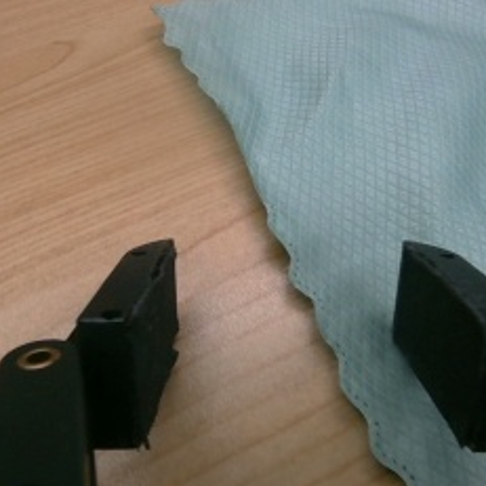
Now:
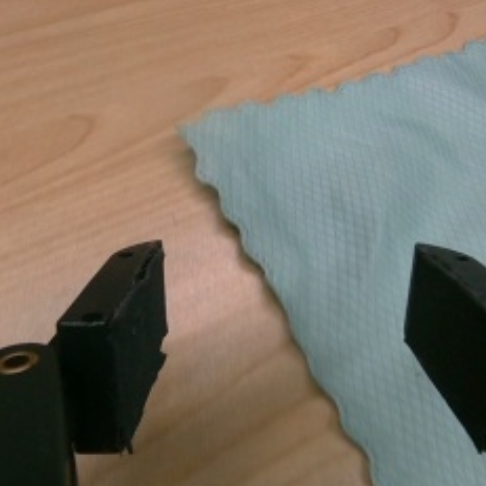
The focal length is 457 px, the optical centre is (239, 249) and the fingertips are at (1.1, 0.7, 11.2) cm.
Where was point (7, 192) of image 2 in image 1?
out of view
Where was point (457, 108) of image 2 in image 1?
out of view
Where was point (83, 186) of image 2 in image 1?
[61, 94]
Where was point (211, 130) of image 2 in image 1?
[183, 10]
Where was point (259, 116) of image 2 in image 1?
[232, 5]
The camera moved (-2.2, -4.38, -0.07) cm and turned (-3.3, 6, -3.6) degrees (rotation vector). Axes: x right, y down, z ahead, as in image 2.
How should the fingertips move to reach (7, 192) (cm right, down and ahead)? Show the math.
Same point in image 1: out of view, so can't triangulate
Depth ≈ 13.5 cm
Right of the camera = (x − centre x) × depth / focal length = (7 − 239) × 13.5 / 457 = -6.9 cm
Down from the camera = (y − centre y) × depth / focal length = (192 − 249) × 13.5 / 457 = -1.7 cm
From the fingertips = (right, down, depth) − fingertips = (-6.9, -1.7, 13.5) − (1.1, 0.7, 11.2) = (-8.0, -2.4, 2.3) cm
Between the fingers? no
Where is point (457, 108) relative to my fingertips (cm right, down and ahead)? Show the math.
Same point in image 1: out of view, so can't triangulate
Depth ≈ 17.5 cm
Right of the camera = (x − centre x) × depth / focal length = (457 − 239) × 17.5 / 457 = 8.3 cm
Down from the camera = (y − centre y) × depth / focal length = (108 − 249) × 17.5 / 457 = -5.4 cm
From the fingertips = (right, down, depth) − fingertips = (8.3, -5.4, 17.5) − (1.1, 0.7, 11.2) = (7.2, -6.1, 6.3) cm
Between the fingers? no
